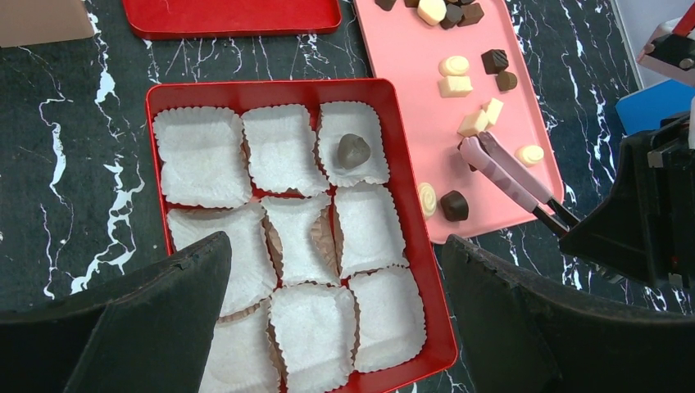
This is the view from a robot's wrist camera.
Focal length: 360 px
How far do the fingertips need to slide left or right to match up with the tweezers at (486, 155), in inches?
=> Right 5.6 inches
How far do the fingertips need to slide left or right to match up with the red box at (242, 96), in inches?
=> Left 3.0 inches
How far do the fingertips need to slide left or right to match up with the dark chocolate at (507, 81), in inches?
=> Right 8.1 inches
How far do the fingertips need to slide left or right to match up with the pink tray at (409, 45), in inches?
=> Right 3.2 inches
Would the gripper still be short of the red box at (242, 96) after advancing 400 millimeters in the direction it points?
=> No
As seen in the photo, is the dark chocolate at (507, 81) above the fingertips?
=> Yes
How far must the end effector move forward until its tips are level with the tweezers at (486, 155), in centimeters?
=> 17.0 centimeters
